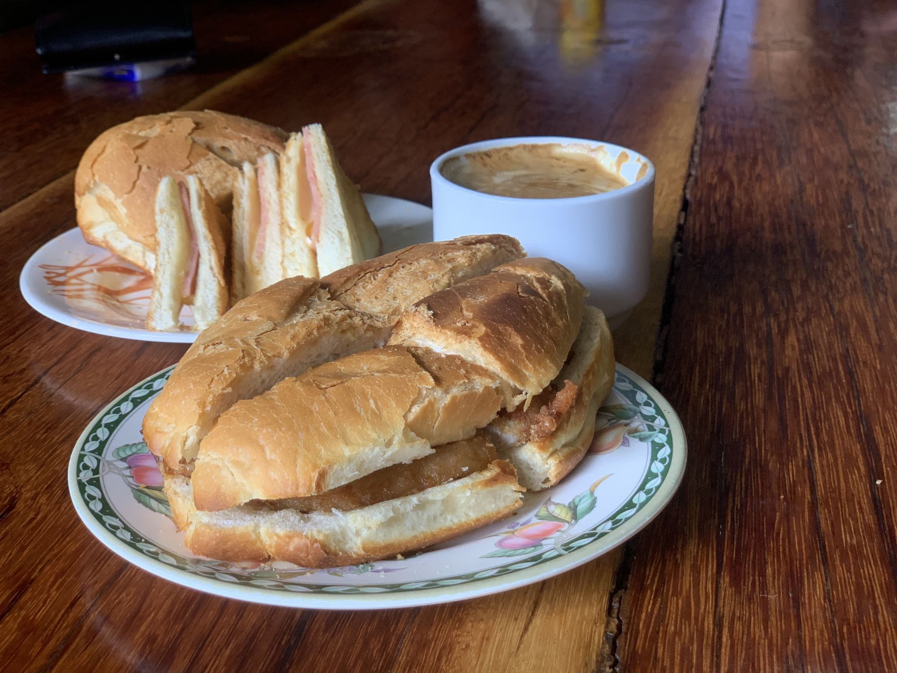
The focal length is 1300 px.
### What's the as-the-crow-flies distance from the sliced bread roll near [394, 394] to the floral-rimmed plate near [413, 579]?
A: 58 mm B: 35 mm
A: 58 mm

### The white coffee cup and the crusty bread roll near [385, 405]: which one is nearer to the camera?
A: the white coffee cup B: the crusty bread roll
B: the crusty bread roll

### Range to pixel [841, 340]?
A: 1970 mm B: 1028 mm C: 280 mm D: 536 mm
D: 536 mm

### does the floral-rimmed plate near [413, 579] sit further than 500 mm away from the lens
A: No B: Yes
A: No

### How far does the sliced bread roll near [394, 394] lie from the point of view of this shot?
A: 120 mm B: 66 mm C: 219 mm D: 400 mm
D: 400 mm

